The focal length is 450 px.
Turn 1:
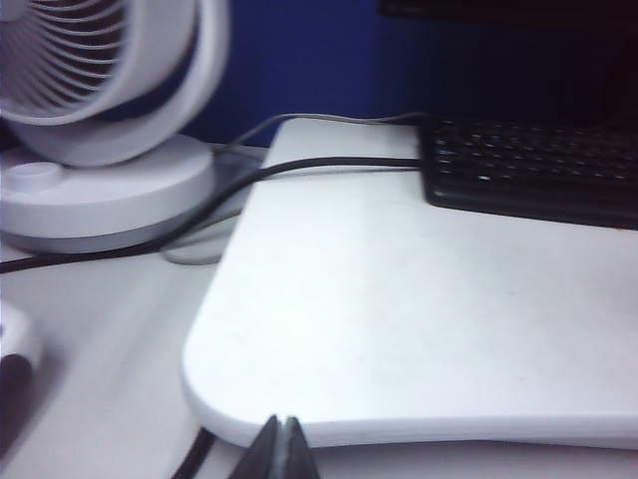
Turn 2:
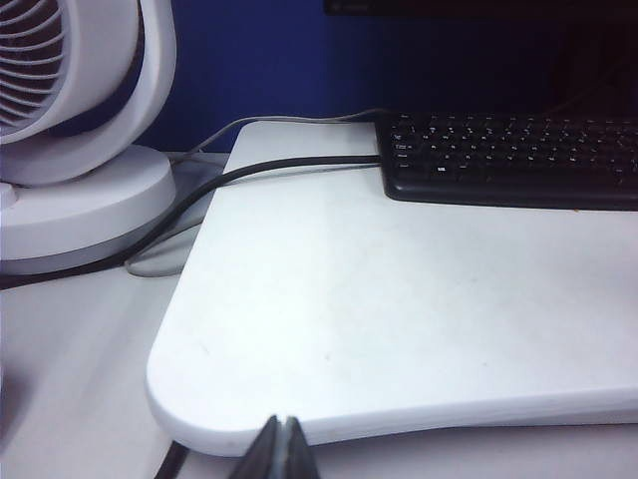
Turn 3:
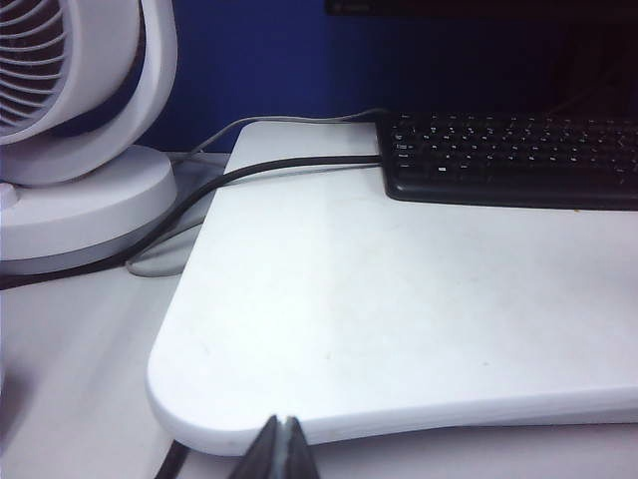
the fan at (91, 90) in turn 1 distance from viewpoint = 0.337 meters
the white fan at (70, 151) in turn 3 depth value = 0.400 meters
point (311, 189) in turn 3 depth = 0.406 meters
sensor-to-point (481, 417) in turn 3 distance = 0.215 meters
